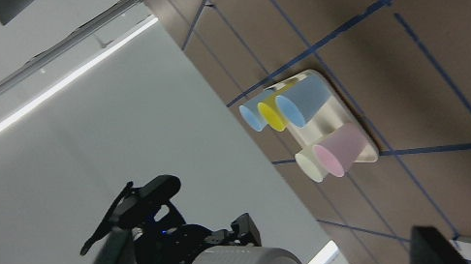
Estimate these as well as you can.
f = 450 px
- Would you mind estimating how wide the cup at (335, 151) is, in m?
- 0.065 meters
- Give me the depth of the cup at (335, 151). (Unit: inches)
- 32.3 inches
